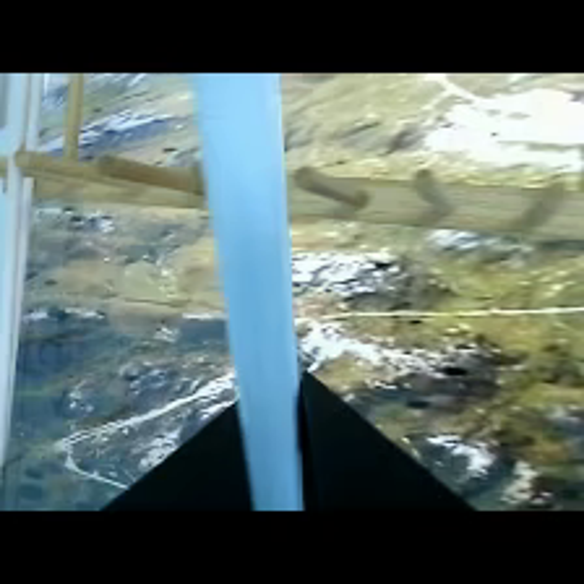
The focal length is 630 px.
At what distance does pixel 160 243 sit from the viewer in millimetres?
361

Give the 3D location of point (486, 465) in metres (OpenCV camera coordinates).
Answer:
(0.105, 0.081, 0.309)

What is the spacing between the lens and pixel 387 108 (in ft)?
1.080

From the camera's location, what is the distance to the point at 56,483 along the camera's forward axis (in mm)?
383

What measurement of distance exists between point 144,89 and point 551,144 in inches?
8.92

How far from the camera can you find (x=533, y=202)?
30.3cm

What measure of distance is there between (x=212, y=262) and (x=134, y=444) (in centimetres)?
11.6

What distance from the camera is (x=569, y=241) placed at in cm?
29.7

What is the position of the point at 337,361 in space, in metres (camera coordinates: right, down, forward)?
(0.034, 0.031, 0.330)

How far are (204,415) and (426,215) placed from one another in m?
0.162

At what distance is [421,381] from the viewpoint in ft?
1.044

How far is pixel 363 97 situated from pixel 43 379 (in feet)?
0.829

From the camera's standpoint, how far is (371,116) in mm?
332

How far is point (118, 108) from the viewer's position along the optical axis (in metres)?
0.378

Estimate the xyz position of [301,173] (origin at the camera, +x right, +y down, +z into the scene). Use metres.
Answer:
(0.015, -0.070, 0.342)

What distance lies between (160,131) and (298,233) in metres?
0.106

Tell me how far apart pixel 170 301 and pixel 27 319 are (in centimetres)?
10.3

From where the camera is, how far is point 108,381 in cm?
37.0
